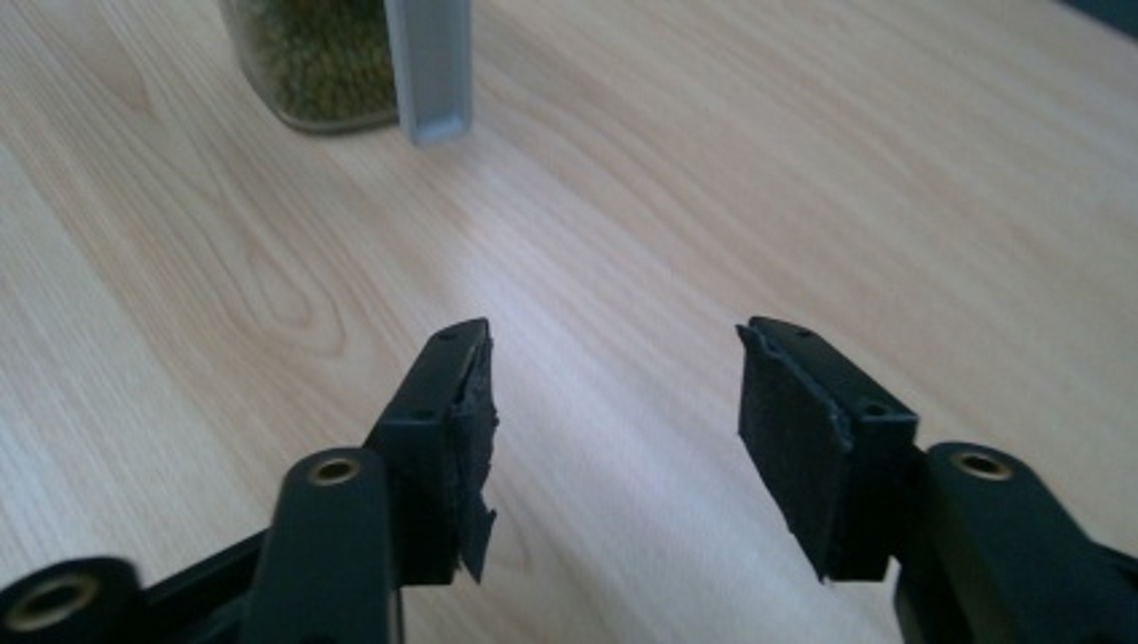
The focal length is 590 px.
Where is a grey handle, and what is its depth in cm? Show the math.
Pixel: (433, 68)
Opposite edges: (395, 72), (471, 72)
Apparent span = 471 − 395 = 76 px
True span ≈ 2.2 cm
Depth = focal length × true span / apparent span = 590 × 2.2 / 76 = 17.1 cm
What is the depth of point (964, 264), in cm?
22.5
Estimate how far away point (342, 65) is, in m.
0.185
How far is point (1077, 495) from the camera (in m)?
0.177
